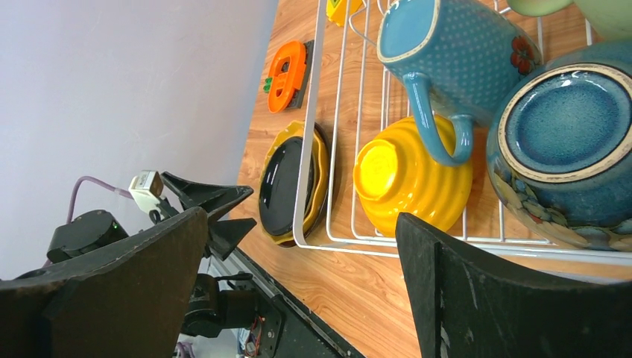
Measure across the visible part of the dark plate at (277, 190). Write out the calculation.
Physical size ≈ 14.9 cm
Opposite edges: (273, 236), (283, 142)
Size in pixels = √((283 - 273)² + (236 - 142)²) = 95 px
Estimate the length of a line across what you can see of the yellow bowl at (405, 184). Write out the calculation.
Physical size ≈ 10.2 cm
Opposite edges: (362, 149), (456, 219)
Size in pixels = √((456 - 362)² + (219 - 149)²) = 117 px
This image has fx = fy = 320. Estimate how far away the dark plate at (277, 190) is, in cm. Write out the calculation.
Depth = focal length · physical size / size in pixels = 320 · 14.9 / 95 = 50.2 cm
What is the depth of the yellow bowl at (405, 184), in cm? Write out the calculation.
Depth = focal length · physical size / size in pixels = 320 · 10.2 / 117 = 27.9 cm
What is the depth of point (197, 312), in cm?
47.2
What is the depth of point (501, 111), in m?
0.186
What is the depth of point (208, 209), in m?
0.416
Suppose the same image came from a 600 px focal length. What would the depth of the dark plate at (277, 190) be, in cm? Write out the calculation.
Depth = focal length · physical size / size in pixels = 600 · 14.9 / 95 = 94.1 cm
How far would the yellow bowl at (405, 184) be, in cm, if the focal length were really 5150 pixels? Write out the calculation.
Depth = focal length · physical size / size in pixels = 5150 · 10.2 / 117 = 449.0 cm
